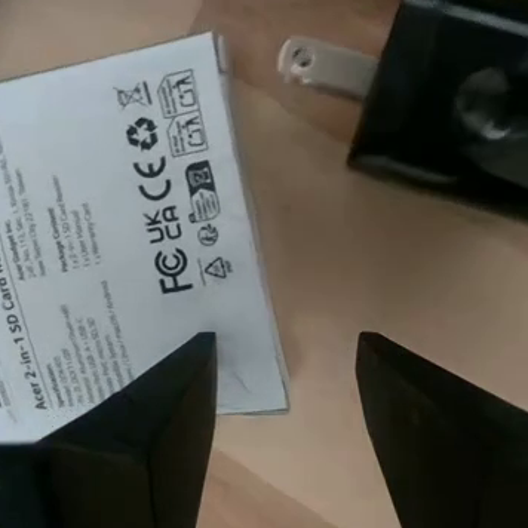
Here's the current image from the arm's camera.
<question>A vertical partition drawn in the image halfway between the black plug block at (494, 110) and the white square paper packet at (22, 254) splits the picture in two. Which part holds the black plug block at (494, 110): left or right?</question>
<answer>Right</answer>
<question>If the white square paper packet at (22, 254) tows the black plug block at (494, 110) behind it, which way is the pair heading in the image, left or right?</question>
<answer>Left</answer>
<question>If you swept your eyes down from the top edge of the picture, which of the black plug block at (494, 110) or the white square paper packet at (22, 254) would you come to first?</question>
<answer>The black plug block</answer>
